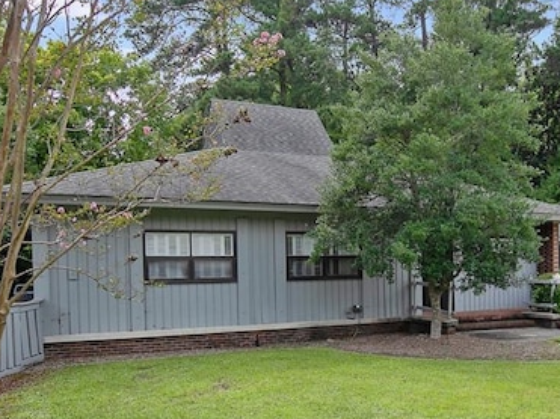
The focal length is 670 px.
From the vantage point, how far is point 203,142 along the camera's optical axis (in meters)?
15.9

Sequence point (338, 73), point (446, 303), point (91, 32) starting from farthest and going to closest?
point (338, 73)
point (446, 303)
point (91, 32)

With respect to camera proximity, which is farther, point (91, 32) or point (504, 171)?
point (504, 171)

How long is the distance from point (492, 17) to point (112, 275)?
86.1 ft

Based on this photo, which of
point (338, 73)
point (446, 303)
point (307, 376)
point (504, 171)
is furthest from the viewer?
point (338, 73)

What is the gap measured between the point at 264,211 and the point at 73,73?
5.02 m

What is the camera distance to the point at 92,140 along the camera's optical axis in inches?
673

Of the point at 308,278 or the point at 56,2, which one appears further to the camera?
the point at 308,278

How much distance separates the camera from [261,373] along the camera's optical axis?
8.49 metres

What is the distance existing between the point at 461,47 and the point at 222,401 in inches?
272

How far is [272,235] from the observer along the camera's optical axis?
1186 centimetres

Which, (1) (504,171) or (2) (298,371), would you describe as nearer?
(2) (298,371)

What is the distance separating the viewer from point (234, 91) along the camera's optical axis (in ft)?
88.1

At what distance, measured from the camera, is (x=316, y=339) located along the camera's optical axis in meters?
12.2

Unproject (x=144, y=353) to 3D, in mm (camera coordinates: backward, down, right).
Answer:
(-10731, 2293, -2150)

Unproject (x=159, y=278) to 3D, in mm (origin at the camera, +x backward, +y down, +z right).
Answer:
(-10994, 1121, -1959)

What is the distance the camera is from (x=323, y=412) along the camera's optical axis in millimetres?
6248

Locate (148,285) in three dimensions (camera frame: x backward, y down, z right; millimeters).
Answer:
(-9849, 1114, -1908)

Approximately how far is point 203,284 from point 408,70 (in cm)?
495

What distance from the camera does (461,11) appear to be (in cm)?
1127

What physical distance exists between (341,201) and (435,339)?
117 inches

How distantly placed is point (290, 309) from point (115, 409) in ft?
18.3

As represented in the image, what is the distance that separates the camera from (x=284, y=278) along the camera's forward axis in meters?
12.0
